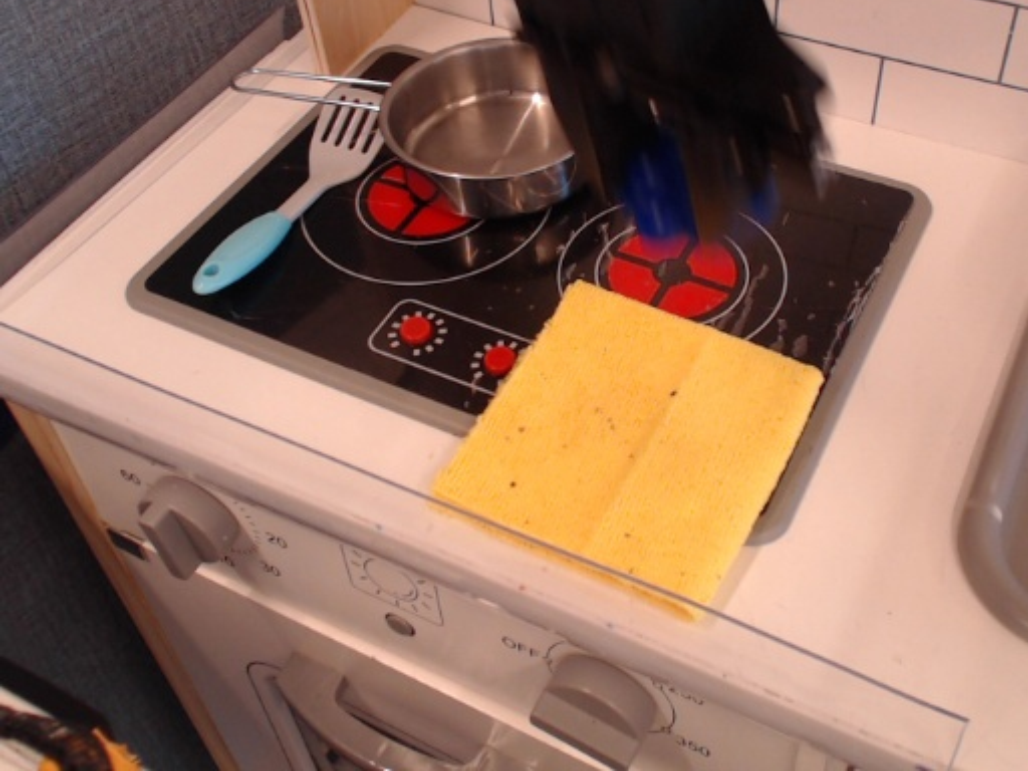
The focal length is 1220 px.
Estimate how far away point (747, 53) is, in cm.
31.0
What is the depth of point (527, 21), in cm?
35.3
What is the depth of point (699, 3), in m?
0.310
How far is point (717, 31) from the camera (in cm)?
31.5
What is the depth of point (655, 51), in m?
0.311
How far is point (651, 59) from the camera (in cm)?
31.3
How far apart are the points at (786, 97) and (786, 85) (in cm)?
0.3
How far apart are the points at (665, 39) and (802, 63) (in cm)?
3.5
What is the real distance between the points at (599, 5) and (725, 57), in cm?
3.5
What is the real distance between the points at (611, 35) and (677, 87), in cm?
2.5
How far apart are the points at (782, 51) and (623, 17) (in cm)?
4.1
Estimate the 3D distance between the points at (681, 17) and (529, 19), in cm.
6.5
